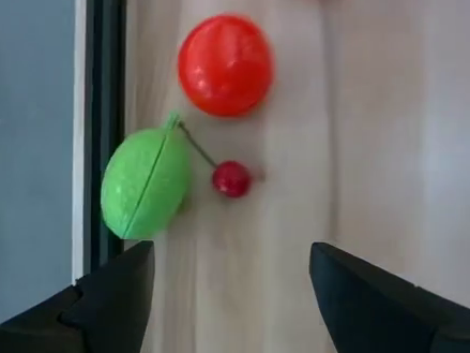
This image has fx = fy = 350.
How far does the small cherry located at x=230, y=178 sit from the gripper fingertips?
3.9 in
